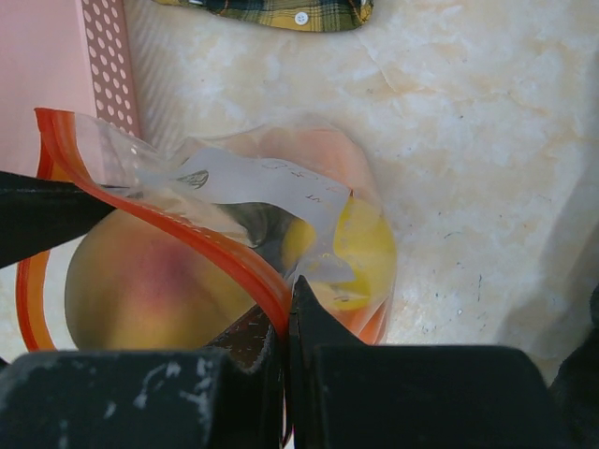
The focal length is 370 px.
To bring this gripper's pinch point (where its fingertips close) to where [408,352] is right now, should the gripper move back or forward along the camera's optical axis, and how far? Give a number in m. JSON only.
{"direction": "back", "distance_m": 0.115}

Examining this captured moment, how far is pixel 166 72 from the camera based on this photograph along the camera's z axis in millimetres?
366

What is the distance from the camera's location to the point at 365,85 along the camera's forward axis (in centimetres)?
34.3

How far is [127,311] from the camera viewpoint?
12.8 cm

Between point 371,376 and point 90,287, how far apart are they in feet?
0.43

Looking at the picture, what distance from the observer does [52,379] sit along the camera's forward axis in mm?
32

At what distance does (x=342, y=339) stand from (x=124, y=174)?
0.416 feet

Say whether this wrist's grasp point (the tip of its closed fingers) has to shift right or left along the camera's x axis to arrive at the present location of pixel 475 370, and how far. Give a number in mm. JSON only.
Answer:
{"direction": "right", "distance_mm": 20}

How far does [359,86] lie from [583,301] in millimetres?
283

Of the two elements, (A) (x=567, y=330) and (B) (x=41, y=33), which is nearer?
(B) (x=41, y=33)

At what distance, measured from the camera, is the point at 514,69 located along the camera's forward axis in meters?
0.33

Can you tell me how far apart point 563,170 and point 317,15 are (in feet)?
0.86

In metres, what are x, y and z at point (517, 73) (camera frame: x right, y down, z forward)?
(0.196, -0.139, 0.327)

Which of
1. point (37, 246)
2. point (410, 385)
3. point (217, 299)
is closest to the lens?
point (410, 385)

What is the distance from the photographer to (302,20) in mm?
336

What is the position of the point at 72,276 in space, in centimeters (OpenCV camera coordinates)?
(-8.8, 1.9, 14.0)

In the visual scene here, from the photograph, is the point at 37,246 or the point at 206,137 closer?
the point at 37,246

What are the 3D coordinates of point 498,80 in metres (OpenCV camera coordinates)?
(0.181, -0.133, 0.329)

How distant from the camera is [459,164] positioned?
1.101ft

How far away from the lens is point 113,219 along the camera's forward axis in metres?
0.14

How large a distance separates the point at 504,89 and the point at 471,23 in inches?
2.65

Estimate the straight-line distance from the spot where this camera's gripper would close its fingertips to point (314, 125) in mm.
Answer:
233

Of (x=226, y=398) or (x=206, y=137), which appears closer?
(x=226, y=398)

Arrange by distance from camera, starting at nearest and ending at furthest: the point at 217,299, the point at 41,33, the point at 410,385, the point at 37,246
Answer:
the point at 410,385 < the point at 217,299 < the point at 37,246 < the point at 41,33

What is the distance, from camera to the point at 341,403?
0.103ft

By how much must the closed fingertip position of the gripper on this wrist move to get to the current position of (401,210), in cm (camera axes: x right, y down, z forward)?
(9.9, -3.7, 19.4)

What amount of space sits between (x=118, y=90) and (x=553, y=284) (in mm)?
435
